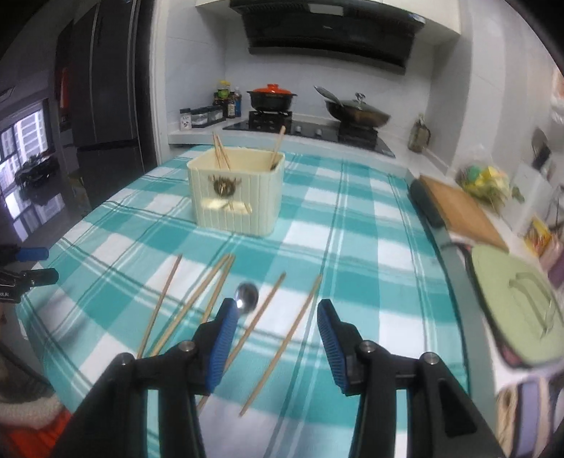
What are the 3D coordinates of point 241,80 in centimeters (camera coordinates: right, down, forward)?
(-24.6, -94.7, 116.1)

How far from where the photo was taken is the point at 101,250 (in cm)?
33.0

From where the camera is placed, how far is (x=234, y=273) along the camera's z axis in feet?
1.060

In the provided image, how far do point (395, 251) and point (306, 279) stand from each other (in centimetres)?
20.1

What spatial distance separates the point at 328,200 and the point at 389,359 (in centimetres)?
48.8

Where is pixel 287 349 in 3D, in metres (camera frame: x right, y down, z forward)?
(0.007, 0.141, 0.233)

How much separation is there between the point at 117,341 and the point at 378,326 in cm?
35.3

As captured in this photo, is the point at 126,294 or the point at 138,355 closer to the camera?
the point at 138,355

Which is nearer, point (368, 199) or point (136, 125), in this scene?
point (368, 199)

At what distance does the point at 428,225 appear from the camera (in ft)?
1.516

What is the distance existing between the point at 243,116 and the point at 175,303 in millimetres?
1281

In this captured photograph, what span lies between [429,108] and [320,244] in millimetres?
1182

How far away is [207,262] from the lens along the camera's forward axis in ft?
1.104

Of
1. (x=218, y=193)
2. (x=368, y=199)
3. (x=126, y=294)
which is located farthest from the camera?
(x=368, y=199)

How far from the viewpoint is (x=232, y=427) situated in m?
0.149

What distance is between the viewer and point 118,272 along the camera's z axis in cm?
29.4

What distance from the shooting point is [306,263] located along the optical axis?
35.5 cm

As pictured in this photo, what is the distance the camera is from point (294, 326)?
10.22 inches

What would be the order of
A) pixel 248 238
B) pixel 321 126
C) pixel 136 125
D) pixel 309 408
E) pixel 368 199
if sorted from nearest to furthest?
pixel 309 408
pixel 248 238
pixel 368 199
pixel 136 125
pixel 321 126

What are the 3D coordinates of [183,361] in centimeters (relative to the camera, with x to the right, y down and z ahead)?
(-3.6, 4.8, 6.5)

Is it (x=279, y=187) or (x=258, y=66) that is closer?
(x=279, y=187)

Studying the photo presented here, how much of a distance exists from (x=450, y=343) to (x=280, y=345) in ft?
0.854

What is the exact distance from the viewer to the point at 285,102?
3.095 ft
